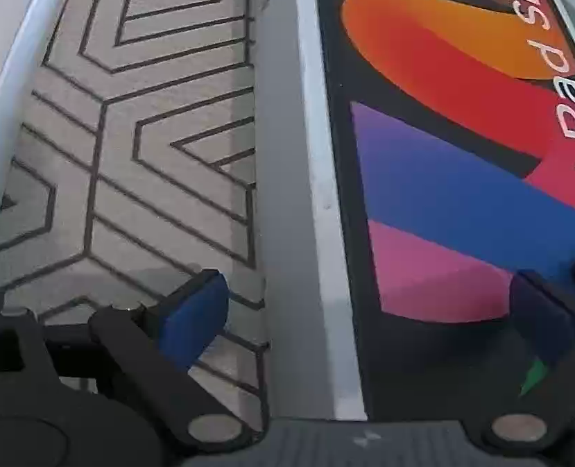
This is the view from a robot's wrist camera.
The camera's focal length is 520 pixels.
(1) How far back from the lens is the surface at (524,191) in centimetres? Digits only.
Solution: 17.6
(2) How far back from the lens is the surface at (263,167) in centimetres? Digits only.
Solution: 18.4
(3) How far back from the lens is the surface at (164,229) in centimetres? Digits only.
Solution: 17.1
(4) How far back from the lens is the surface at (395,26) in centimetres? Digits only.
Solution: 18.9
(5) How far back from the lens is the surface at (284,372) in centimetres? Digits only.
Solution: 15.4
(6) How far back from the lens is the surface at (571,171) in centimetres? Digits only.
Solution: 19.0
(7) Can you estimate how far the surface at (560,187) is from the surface at (395,26) in centimetres? Digits only.
Solution: 9.3
